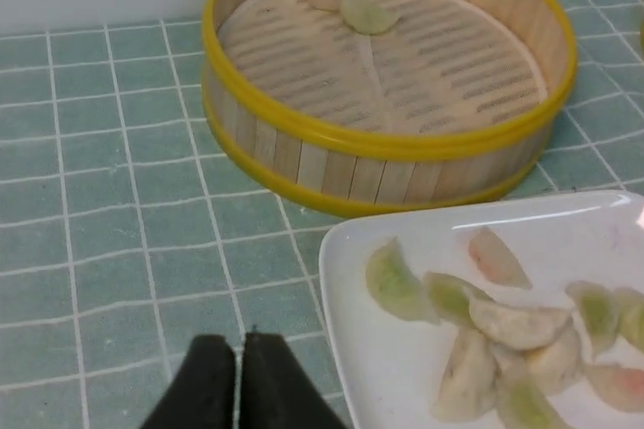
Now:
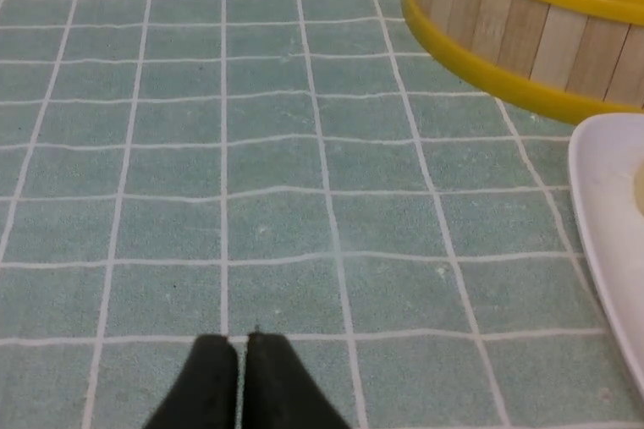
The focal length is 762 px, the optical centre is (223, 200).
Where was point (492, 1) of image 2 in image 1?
[263, 130]
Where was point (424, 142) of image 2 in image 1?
[224, 244]
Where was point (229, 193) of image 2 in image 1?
[80, 311]
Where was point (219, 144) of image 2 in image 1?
[67, 263]
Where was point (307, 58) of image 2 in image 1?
[130, 168]
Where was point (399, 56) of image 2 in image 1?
[202, 159]
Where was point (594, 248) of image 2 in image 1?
[335, 337]
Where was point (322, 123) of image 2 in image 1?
[146, 235]
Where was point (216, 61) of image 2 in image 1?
[55, 177]
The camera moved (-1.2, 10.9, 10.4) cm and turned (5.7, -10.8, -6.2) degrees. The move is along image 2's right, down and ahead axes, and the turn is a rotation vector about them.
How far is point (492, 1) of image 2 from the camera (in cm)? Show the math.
Same point in image 1: (263, 130)
Lens distortion: small
Corrected for the turn = (263, 130) rotated by (-5.7, 10.8, 6.2) degrees = (413, 218)
Parallax in y = 218 − 1 = 217 px
Pixels from centre = 218 − 200 = 18 px
Depth = (focal length × move down − pixels from centre × move ahead) ÷ parallax = (762 × 10.9 − 18 × 10.4) ÷ 217 = (8305.8 − 187.2) ÷ 217 = 8118.6 ÷ 217 = 37.4 cm
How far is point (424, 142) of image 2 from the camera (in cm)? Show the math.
Same point in image 1: (224, 244)
Lens distortion: small
Corrected for the turn = (224, 244) rotated by (-5.7, 10.8, 6.2) degrees = (361, 330)
Parallax in y = 330 − 142 = 188 px
Pixels from centre = 330 − 200 = 130 px
Depth = (focal length × move down − pixels from centre × move ahead) ÷ parallax = (762 × 10.9 − 130 × 10.4) ÷ 188 = (8305.8 − 1352) ÷ 188 = 6953.8 ÷ 188 = 37.0 cm
